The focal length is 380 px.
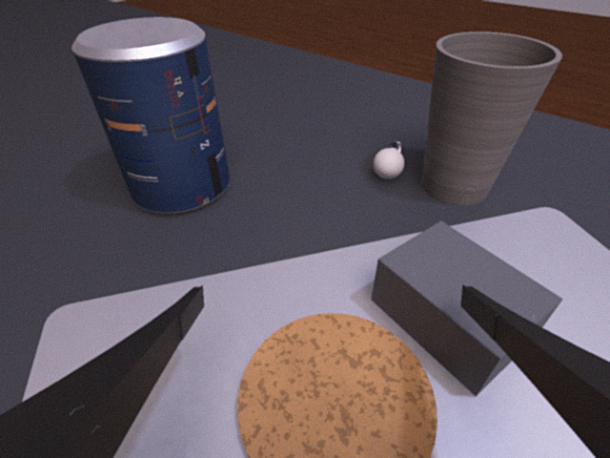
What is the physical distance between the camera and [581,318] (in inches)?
7.80

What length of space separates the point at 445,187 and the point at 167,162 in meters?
0.19

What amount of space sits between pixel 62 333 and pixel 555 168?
362 millimetres

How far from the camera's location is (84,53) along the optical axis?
0.649 feet

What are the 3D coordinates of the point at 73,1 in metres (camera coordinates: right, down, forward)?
(-0.496, -0.488, 0.806)

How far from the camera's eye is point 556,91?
211.9cm

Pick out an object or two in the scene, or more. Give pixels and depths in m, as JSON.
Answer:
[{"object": "block", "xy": [434, 300], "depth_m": 0.167}, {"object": "cup", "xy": [480, 109], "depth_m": 0.215}, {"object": "can", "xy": [157, 110], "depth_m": 0.213}, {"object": "coaster", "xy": [335, 393], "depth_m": 0.166}, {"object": "bulb", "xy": [389, 161], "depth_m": 0.279}]

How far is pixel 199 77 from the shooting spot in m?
0.22

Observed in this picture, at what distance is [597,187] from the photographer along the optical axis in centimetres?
28.4

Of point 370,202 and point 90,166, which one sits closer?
point 370,202

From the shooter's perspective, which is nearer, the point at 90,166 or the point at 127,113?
the point at 127,113

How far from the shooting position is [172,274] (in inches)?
8.84

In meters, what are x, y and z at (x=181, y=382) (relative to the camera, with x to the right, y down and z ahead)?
(-0.057, 0.071, 0.175)

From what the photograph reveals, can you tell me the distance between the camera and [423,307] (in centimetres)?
17.2

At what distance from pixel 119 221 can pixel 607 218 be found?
336 millimetres

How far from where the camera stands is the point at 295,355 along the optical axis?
0.590ft

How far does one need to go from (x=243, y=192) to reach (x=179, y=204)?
49mm

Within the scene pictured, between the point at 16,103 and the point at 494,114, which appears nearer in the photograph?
the point at 494,114
